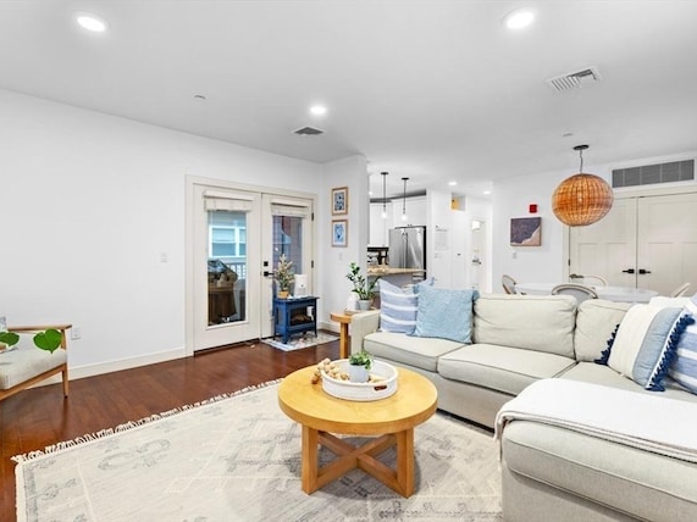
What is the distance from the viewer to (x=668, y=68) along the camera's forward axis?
9.36ft

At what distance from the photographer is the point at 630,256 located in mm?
5695

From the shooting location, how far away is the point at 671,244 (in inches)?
211

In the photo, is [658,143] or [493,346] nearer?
[493,346]

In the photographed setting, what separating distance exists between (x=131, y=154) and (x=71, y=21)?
5.78 ft

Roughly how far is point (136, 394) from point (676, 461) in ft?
11.4

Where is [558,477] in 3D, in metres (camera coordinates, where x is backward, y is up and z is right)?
(-1.52, -0.86, 0.83)

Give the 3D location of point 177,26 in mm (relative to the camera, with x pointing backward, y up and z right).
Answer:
(-2258, 1434, -1045)

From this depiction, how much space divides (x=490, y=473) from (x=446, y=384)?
0.69m

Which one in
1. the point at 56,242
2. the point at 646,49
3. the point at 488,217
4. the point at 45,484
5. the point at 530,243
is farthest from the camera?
the point at 488,217

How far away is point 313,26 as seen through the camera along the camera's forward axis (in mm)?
2265

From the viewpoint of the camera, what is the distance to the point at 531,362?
2.47 m

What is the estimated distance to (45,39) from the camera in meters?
2.38

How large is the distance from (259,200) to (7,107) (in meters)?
2.58

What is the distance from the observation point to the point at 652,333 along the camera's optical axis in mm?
2081

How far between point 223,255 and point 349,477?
11.1 ft

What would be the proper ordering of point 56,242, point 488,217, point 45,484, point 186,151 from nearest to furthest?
1. point 45,484
2. point 56,242
3. point 186,151
4. point 488,217

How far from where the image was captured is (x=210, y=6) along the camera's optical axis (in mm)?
2087

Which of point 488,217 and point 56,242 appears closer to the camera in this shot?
point 56,242

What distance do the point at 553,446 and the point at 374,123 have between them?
10.8ft

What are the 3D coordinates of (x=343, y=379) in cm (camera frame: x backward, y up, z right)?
(-204, -65, -3)

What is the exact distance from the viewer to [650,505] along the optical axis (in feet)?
4.42

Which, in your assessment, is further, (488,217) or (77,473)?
(488,217)
